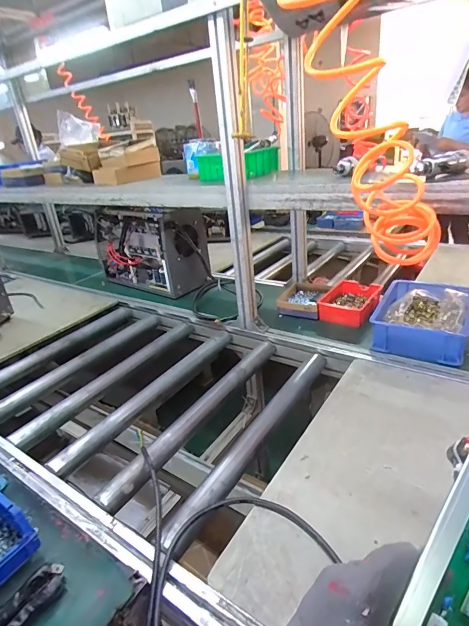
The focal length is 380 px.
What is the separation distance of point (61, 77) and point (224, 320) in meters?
1.65

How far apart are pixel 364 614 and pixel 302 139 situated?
119.8 centimetres

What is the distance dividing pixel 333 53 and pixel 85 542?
1301 mm

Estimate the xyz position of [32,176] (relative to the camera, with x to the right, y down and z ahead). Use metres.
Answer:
(-0.848, -0.572, 1.603)

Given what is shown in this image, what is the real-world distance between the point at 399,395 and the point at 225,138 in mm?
702

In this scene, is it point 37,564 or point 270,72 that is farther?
point 270,72

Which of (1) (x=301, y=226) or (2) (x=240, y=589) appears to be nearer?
(2) (x=240, y=589)

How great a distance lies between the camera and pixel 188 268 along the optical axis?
4.705ft

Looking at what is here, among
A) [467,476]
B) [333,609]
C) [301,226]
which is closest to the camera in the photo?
[333,609]

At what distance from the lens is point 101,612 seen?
0.46 meters

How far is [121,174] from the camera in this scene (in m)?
1.38

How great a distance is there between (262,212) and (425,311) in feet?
5.23

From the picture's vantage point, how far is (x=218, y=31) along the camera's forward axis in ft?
2.70

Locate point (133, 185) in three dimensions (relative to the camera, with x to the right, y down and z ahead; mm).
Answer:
(-338, -427, 1281)

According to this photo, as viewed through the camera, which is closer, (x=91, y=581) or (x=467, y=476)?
(x=467, y=476)

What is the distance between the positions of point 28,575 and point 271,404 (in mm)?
519

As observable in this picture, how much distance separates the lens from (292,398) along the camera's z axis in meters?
0.88

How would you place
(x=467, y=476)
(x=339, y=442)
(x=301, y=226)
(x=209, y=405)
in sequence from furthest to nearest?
1. (x=301, y=226)
2. (x=209, y=405)
3. (x=339, y=442)
4. (x=467, y=476)

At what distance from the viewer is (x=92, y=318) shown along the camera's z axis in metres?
1.38

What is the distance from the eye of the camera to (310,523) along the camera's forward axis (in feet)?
1.83

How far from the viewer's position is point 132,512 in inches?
41.89

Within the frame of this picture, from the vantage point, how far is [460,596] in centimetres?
26.0

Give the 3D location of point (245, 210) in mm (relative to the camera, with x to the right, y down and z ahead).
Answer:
(29, -272, 1011)
